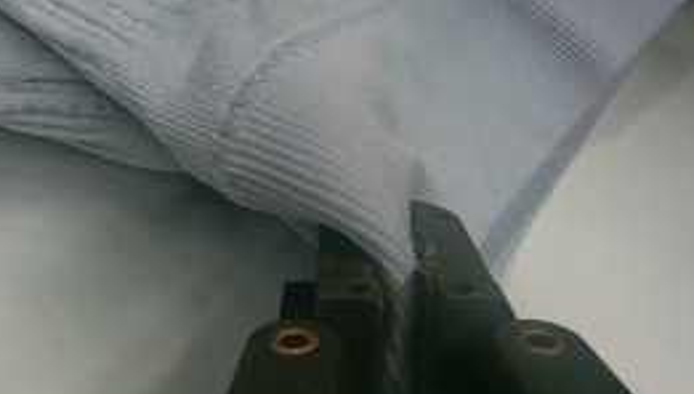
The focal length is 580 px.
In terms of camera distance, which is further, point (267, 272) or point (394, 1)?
point (394, 1)

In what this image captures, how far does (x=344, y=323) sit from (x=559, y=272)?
0.087 metres

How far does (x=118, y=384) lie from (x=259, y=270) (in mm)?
40

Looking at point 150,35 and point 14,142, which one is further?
point 14,142

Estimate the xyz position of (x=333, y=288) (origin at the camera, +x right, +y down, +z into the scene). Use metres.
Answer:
(-0.002, 0.013, 0.083)

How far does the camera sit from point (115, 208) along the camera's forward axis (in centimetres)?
13.8

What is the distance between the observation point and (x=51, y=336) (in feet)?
0.394

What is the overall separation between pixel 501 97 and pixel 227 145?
0.331 feet

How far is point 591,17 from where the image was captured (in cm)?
18.3

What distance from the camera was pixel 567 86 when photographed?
0.580 ft

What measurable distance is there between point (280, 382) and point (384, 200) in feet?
0.129

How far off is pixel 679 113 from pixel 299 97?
0.140 metres

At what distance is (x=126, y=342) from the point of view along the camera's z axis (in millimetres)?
122

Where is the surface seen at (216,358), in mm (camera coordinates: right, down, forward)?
(-29, 35, 124)

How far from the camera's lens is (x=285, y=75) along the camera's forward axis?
0.336ft

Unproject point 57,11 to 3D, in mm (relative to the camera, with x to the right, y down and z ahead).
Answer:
(-55, -35, 109)

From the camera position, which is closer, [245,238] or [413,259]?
[413,259]

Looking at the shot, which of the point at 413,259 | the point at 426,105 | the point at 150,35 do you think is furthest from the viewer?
the point at 426,105

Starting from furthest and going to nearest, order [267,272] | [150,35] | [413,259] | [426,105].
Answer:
[426,105], [267,272], [150,35], [413,259]

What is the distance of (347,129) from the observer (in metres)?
0.099

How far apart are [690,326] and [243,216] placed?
0.379 ft

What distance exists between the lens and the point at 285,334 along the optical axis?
7.5 centimetres

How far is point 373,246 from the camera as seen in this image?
0.093m
